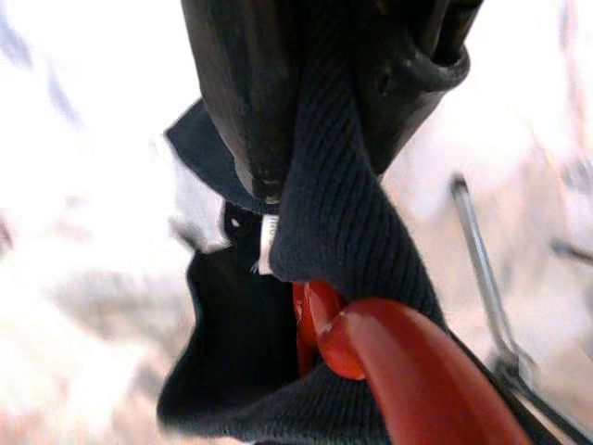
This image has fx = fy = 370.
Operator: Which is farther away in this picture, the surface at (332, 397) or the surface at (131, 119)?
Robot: Of the surface at (332, 397) and the surface at (131, 119), the camera is farther from the surface at (131, 119).
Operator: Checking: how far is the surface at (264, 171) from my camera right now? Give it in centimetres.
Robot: The estimated depth of the surface at (264, 171) from the camera is 7.2 centimetres.
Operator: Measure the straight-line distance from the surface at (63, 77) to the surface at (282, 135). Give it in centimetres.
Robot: In the real scene, the surface at (63, 77) and the surface at (282, 135) are separated by 72.9 centimetres, point to point.
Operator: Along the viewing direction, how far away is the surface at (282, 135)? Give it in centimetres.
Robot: The z-distance from the camera to the surface at (282, 135) is 6.4 centimetres.
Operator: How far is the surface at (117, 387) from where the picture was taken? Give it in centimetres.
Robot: The camera depth at the surface at (117, 387) is 85.9 centimetres.
